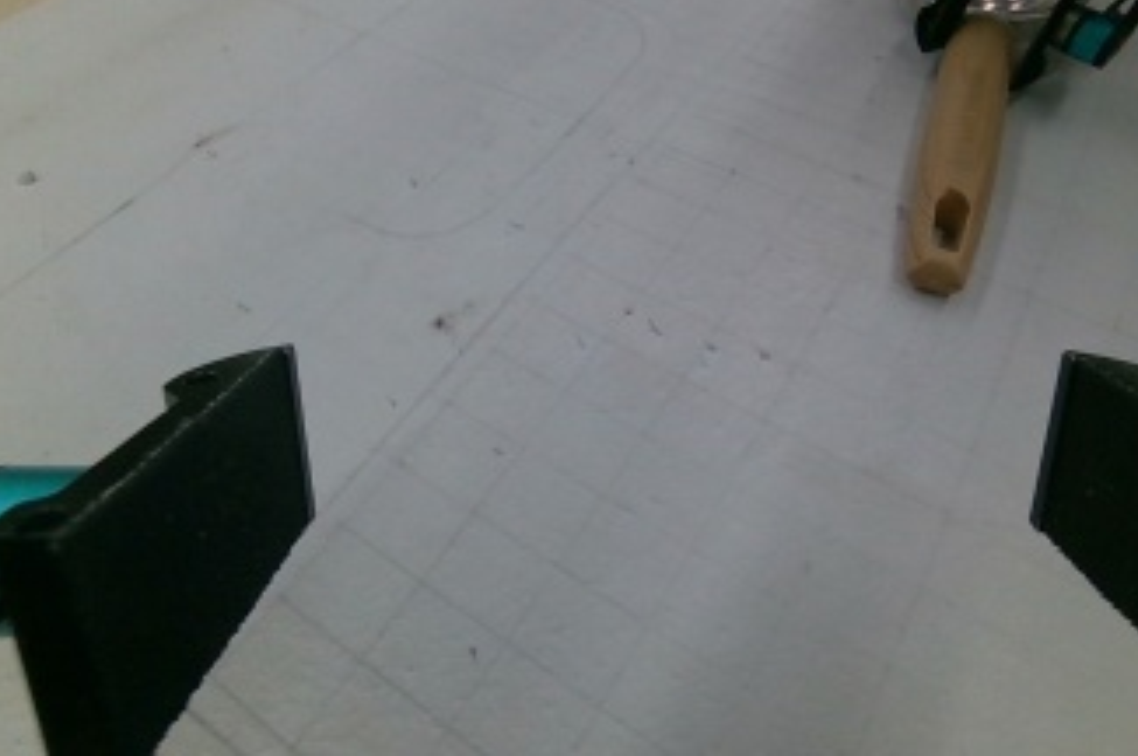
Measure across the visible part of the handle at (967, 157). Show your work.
True size ~ 2.3 cm
Edge pixels: (922, 148), (997, 163)
Size in pixels = sqrt((997 - 922)**2 + (163 - 148)**2) = 76 px
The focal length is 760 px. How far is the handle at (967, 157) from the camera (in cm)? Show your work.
Distance from the camera = focal length * true size / size in pixels = 760 * 2.3 / 76 = 23.0 cm
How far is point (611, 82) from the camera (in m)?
0.28
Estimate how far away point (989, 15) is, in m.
0.27
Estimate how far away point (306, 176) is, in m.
0.25
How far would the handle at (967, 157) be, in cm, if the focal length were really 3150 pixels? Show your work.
Distance from the camera = focal length * true size / size in pixels = 3150 * 2.3 / 76 = 95.3 cm
